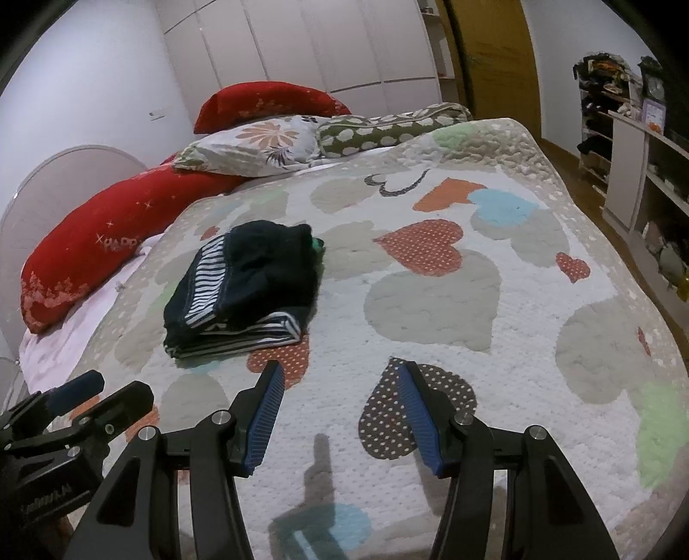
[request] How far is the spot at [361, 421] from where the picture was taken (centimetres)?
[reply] 15.7 cm.
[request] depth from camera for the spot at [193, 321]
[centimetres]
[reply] Close to 20.3 cm.
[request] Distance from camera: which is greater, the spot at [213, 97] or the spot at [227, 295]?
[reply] Probably the spot at [213, 97].
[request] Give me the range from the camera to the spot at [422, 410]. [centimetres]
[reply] That's 8.5 cm.
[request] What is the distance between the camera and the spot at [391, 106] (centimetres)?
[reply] Around 158.5 cm.
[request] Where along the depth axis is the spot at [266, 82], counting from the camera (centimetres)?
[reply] Around 63.0 cm.
